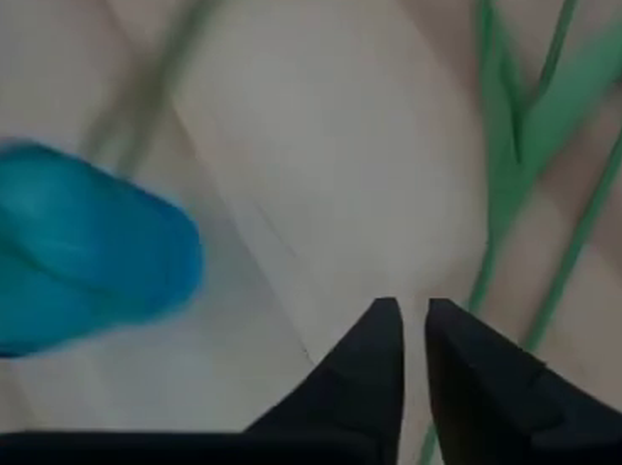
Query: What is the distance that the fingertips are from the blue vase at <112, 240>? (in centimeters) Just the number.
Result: 12.2
